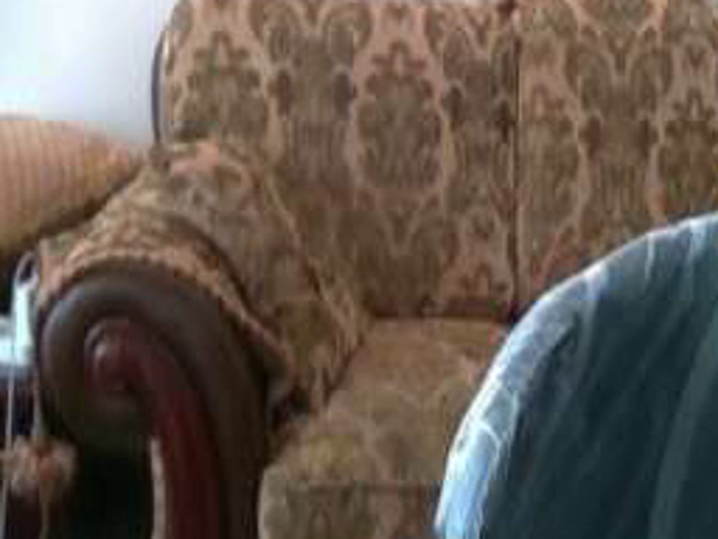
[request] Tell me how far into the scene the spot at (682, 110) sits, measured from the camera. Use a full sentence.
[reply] The distance between the lens and the spot at (682, 110) is 1.98 m.
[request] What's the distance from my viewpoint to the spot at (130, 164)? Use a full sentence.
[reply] From the look of it, the spot at (130, 164) is 1.84 m from the camera.
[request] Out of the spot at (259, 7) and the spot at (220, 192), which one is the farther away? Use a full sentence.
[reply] Of the spot at (259, 7) and the spot at (220, 192), the one with the larger depth is the spot at (259, 7).
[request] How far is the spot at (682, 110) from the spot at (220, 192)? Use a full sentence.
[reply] The estimated distance from the spot at (220, 192) to the spot at (682, 110) is 1.09 m.
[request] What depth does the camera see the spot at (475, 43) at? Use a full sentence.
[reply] The estimated depth of the spot at (475, 43) from the camera is 1.94 m.
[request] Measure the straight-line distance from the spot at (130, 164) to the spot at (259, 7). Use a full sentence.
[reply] From the spot at (130, 164) to the spot at (259, 7) it is 0.35 m.
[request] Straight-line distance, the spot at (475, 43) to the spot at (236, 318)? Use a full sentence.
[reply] The 3D distance between the spot at (475, 43) and the spot at (236, 318) comes to 0.82 m.
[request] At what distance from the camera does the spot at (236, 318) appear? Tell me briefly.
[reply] The scene depth at the spot at (236, 318) is 1.38 m.
